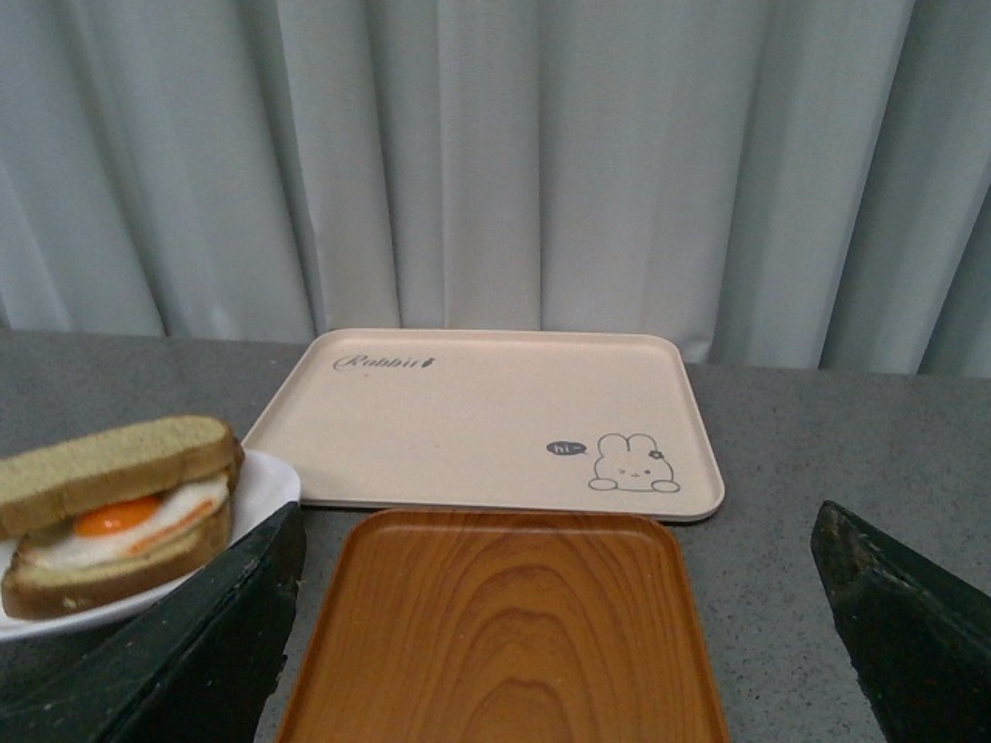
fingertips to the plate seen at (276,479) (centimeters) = 36.2
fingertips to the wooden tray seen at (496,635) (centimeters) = 28.6
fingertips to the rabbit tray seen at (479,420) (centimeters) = 44.3
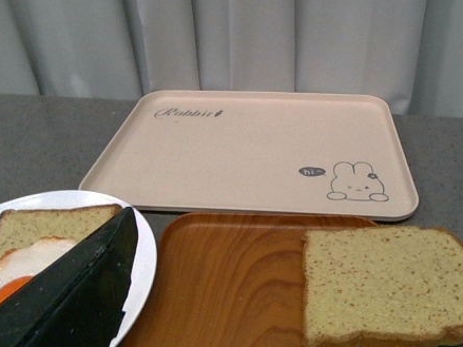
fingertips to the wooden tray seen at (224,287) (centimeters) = 29.8
